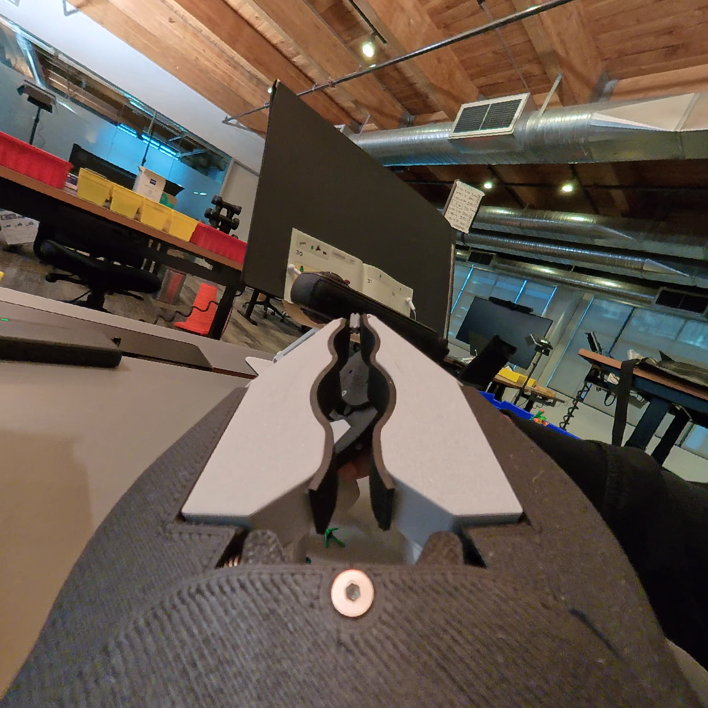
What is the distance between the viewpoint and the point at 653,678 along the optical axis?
45mm

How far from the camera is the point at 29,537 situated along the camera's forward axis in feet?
0.603

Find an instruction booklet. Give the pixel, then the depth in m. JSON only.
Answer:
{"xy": [316, 252], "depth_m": 0.501}

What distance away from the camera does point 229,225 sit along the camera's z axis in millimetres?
2048

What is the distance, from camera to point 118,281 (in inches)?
73.63

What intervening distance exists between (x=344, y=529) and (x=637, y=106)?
10.998ft

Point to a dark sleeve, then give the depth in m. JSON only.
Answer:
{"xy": [665, 502], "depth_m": 0.254}

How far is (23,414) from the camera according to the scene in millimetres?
268

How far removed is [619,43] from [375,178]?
3.615m

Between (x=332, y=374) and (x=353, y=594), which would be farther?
(x=332, y=374)

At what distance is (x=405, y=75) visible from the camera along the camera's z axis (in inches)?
161.37

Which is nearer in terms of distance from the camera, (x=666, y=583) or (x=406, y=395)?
(x=406, y=395)

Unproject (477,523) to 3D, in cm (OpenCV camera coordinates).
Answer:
(2.2, 3.1, 6.3)

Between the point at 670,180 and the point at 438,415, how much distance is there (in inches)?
204.57

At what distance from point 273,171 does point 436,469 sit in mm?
483

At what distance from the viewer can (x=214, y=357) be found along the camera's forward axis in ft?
1.887

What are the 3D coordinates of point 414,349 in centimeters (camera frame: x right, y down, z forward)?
(1.9, -0.1, 11.1)

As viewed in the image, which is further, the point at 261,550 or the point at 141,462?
the point at 141,462

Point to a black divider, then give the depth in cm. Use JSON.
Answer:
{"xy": [347, 198], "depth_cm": 54.5}

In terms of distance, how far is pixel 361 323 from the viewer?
5.20 inches
